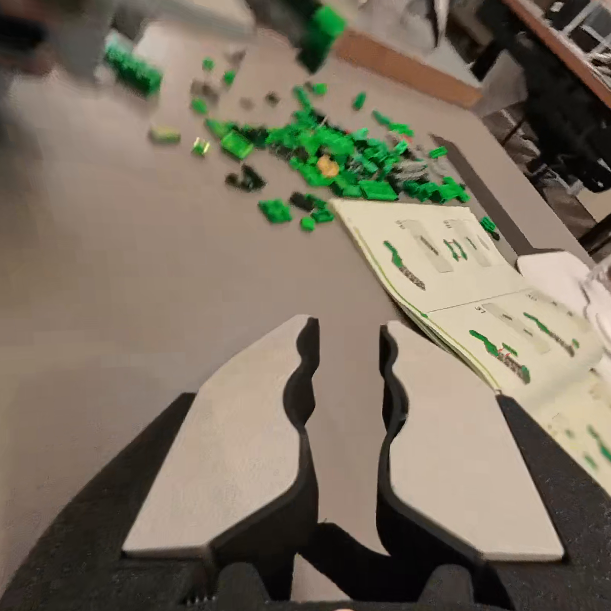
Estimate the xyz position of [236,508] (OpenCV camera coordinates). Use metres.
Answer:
(-0.011, 0.034, 0.066)

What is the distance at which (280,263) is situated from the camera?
0.239 meters

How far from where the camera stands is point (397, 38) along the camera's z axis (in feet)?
1.745

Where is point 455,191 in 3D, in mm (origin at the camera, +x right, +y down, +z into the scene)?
(154, -111, 407)

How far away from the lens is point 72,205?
0.203m

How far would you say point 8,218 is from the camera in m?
0.185

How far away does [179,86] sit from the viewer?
30.2 centimetres

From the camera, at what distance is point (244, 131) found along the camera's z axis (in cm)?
29.3

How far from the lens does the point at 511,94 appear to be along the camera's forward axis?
91.60 inches

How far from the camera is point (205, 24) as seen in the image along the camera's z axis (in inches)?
5.49

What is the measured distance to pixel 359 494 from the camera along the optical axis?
0.550 feet
